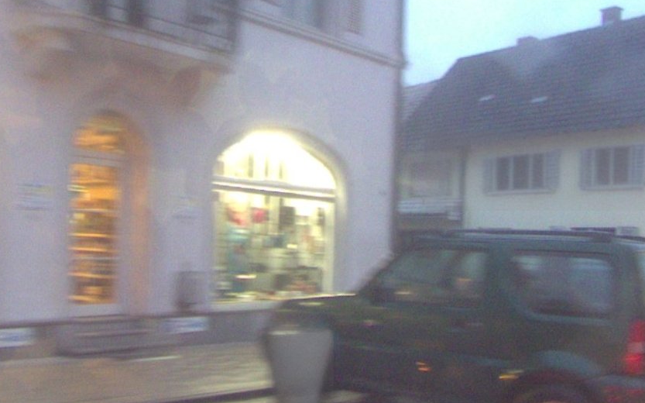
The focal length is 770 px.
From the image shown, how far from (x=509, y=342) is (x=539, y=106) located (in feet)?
80.7

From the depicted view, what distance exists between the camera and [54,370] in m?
7.99

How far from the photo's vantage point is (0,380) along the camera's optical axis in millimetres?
6760

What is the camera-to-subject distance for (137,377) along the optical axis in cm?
744

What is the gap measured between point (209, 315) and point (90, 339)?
199 centimetres

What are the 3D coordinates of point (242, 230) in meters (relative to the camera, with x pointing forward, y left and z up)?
(12.19, 1.28, -0.44)

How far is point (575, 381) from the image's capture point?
18.6 feet

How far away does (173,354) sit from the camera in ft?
29.4

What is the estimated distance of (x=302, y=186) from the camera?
12.5 m

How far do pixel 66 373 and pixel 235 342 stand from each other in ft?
10.9

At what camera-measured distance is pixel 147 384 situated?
7.03 meters

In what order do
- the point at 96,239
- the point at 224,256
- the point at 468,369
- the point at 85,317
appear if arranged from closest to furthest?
1. the point at 468,369
2. the point at 85,317
3. the point at 96,239
4. the point at 224,256

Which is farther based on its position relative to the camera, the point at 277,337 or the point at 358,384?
the point at 277,337

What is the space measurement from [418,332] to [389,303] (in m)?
0.37

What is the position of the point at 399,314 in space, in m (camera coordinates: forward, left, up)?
(6.41, -0.61, -0.89)

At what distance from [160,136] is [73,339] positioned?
280cm

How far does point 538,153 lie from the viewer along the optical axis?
2852 centimetres

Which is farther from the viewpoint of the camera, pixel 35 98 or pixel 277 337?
pixel 35 98

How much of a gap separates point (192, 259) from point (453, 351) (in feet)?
16.5

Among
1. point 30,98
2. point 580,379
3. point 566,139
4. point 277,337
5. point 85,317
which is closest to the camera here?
point 580,379

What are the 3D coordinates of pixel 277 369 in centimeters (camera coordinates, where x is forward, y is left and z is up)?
(705, 42, -149)

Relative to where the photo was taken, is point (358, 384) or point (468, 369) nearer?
point (468, 369)

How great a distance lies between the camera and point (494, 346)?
593 centimetres
